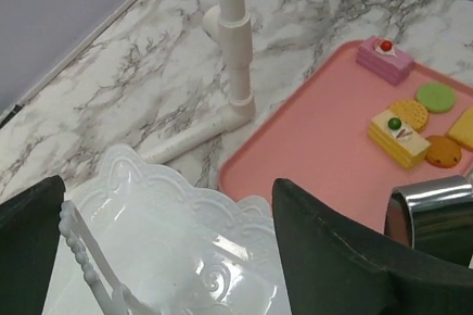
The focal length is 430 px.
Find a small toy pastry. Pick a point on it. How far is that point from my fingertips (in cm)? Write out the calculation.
Where the fingertips would meet: at (167, 188), depth ≈ 14.9 cm
Small toy pastry: at (376, 53), depth ≈ 55.2 cm
Ahead = object depth − fingertip depth = 55.2 − 14.9 = 40.3 cm
Right of the fingertips ≈ 25.5 cm
Down from the fingertips ≈ -12.4 cm
Total distance = √(ahead² + right² + down²) = √(40.3² + 25.5² + (-12.4)²) = 49.3 cm
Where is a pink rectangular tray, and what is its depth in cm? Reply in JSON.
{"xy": [315, 145], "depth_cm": 53.2}
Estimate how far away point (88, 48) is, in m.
0.723
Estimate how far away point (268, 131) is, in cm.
55.7
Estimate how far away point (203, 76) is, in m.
0.636
